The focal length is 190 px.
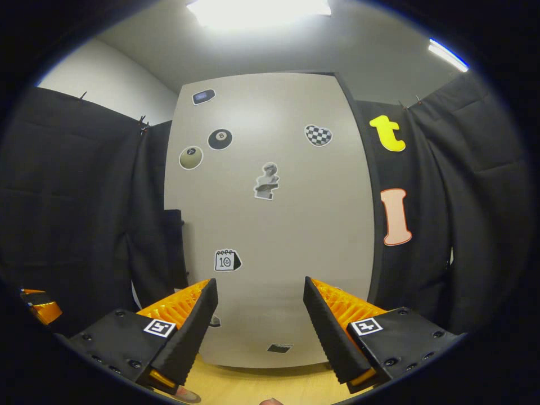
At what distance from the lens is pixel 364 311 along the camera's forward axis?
79mm

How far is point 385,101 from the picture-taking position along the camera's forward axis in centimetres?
81.5

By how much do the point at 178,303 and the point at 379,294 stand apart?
890 mm

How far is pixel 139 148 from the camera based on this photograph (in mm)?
376

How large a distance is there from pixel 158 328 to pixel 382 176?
36.01 inches

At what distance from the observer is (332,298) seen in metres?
0.102

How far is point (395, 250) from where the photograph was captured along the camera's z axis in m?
0.645

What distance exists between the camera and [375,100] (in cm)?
83.4

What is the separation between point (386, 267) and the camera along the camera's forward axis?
0.640 m

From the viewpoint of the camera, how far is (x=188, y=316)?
0.076 m

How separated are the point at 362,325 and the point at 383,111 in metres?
1.201

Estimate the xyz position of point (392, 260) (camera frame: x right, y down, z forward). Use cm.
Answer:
(56.4, 29.4, 63.9)

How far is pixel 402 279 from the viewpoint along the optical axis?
0.605 metres

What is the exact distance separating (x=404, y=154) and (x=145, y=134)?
1.113 meters

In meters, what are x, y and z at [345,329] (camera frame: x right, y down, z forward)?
(0.041, 0.074, 0.064)

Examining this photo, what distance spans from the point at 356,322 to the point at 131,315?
0.118 m

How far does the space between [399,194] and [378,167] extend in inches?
6.88

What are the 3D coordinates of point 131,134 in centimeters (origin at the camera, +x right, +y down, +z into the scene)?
(-37.4, -21.6, 34.9)
